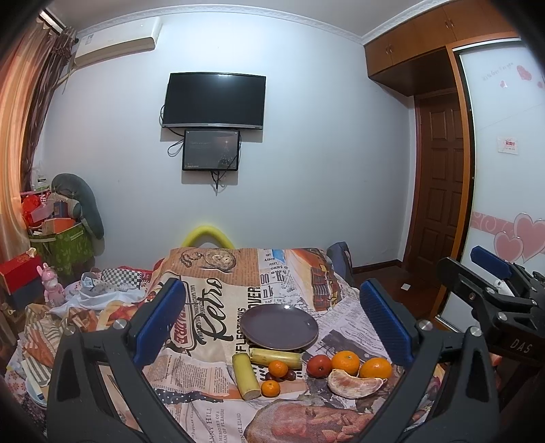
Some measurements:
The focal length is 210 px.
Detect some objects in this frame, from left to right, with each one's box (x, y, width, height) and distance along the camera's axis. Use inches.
black flat-screen television: [162, 73, 104, 56], 47.9 in
small black monitor: [182, 129, 59, 42], 52.0 in
dark gray plate: [240, 304, 78, 47], 18.9 in
orange tangerine: [261, 380, 19, 17], 10.8 in
orange tangerine: [268, 360, 21, 18], 12.2 in
red tomato: [307, 354, 25, 24], 12.6 in
peeled pomelo segment: [327, 369, 58, 30], 11.1 in
orange tangerine: [331, 351, 29, 25], 12.7 in
orange tangerine: [359, 357, 33, 22], 11.2 in

